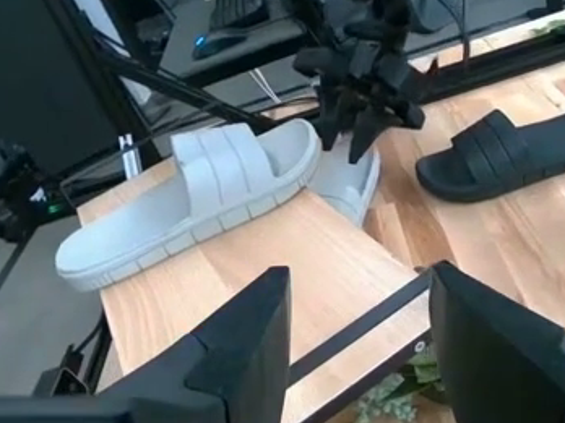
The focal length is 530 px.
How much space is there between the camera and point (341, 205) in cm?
60.9

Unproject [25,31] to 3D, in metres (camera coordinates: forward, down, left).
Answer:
(2.972, -1.004, 1.427)

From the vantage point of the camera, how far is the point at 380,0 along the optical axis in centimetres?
60.7

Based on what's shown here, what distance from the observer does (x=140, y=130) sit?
85.8 centimetres

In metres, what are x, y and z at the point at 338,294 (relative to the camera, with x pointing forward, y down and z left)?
(0.374, 0.059, -0.040)

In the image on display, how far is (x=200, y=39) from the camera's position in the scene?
126.7 centimetres

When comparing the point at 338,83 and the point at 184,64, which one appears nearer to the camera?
the point at 338,83

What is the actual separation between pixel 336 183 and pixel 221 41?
2.349 ft

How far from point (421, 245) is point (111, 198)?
13.91 inches

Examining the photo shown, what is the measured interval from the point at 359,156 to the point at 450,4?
21.2 centimetres

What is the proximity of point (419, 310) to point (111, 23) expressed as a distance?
3660 millimetres

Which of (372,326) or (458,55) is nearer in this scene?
(372,326)

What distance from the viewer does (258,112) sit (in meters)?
1.03

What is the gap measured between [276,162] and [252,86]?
0.80 metres

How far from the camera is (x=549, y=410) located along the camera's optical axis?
0.198 feet

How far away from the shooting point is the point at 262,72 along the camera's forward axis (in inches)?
48.91

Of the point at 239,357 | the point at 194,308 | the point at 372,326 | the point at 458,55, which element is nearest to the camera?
the point at 239,357

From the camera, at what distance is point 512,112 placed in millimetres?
730

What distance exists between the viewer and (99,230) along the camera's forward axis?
49.7 centimetres

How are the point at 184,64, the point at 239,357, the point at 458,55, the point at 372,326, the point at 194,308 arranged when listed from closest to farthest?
the point at 239,357 < the point at 372,326 < the point at 194,308 < the point at 458,55 < the point at 184,64

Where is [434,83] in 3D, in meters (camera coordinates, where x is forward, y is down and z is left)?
(0.850, -0.212, -0.252)

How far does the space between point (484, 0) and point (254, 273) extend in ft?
12.38

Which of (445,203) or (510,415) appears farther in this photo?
(445,203)
